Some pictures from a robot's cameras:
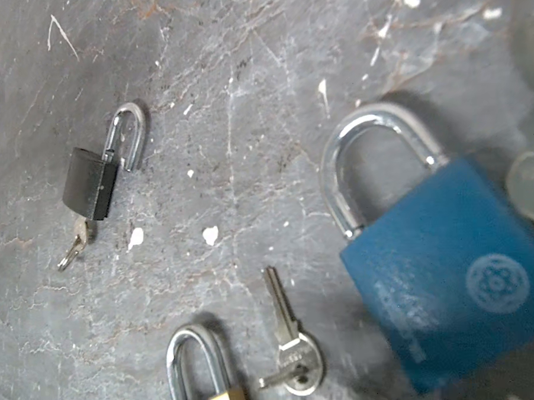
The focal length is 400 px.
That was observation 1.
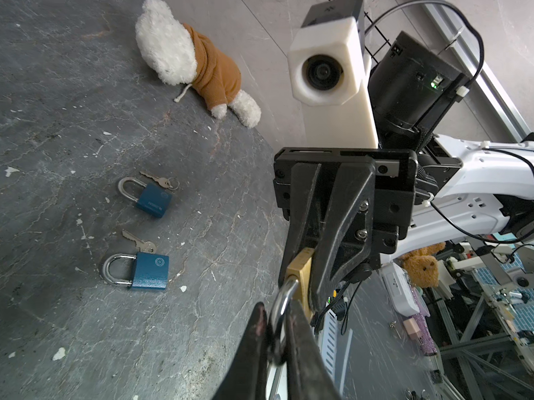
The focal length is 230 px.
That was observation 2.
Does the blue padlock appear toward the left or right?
left
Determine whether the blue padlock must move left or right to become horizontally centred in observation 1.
left
